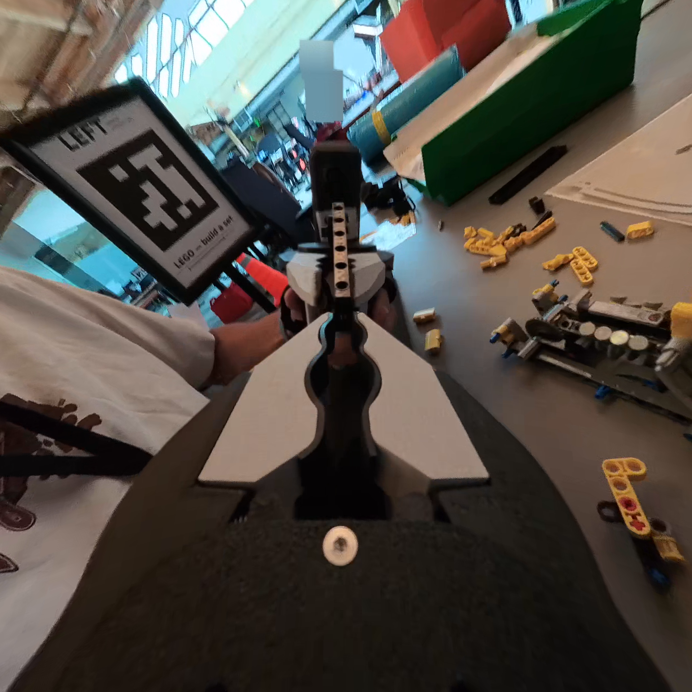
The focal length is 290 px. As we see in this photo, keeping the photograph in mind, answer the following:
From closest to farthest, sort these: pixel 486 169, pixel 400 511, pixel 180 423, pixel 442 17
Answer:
pixel 400 511 → pixel 180 423 → pixel 486 169 → pixel 442 17

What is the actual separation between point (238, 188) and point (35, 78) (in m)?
5.01

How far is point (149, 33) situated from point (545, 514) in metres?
6.43

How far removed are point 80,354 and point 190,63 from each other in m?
6.48

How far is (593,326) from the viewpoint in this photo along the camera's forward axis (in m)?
0.17

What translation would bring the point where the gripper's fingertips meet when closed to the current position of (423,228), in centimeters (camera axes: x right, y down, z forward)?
(12.5, -17.4, 31.5)

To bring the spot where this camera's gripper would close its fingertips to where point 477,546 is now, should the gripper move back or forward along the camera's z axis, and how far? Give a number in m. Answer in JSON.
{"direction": "back", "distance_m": 0.103}

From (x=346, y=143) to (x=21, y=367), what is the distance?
1.056 ft

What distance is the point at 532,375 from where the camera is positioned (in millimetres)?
214

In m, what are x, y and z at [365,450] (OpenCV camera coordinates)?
(0.016, 0.084, 0.232)

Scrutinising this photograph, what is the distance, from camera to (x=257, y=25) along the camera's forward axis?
4331 mm

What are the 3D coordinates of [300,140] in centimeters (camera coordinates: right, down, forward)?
(-45.1, -201.3, 284.7)

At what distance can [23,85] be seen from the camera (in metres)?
3.61

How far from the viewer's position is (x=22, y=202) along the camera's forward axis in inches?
173.24

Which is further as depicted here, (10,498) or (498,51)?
(498,51)

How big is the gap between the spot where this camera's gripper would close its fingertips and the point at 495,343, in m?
0.16

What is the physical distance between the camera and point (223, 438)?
0.07 metres

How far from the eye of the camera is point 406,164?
547mm

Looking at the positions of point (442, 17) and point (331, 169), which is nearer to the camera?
point (331, 169)

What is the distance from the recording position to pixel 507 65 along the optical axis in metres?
0.50

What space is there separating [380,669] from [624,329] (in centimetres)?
20.4

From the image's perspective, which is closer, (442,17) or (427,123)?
(427,123)

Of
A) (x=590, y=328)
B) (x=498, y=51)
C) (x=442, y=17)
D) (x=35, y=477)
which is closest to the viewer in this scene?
(x=590, y=328)

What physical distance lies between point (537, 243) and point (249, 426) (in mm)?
337

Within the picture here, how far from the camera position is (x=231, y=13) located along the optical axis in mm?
4248

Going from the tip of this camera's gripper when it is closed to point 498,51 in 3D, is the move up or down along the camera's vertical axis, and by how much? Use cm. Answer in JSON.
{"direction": "up", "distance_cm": 48.8}

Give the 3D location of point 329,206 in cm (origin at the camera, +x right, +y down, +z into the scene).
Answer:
(-1.5, -12.9, 26.8)
